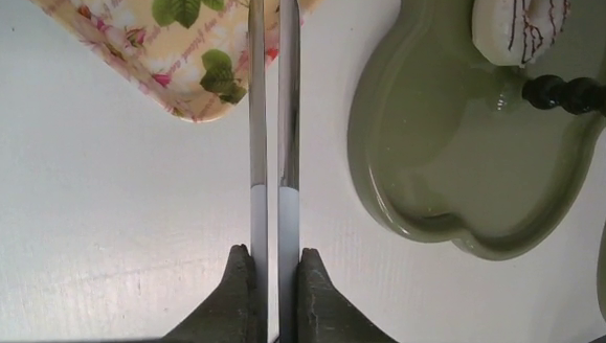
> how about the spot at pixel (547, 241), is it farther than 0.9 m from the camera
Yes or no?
No.
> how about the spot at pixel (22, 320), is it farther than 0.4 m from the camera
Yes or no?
No.
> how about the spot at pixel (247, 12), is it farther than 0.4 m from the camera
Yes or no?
No.
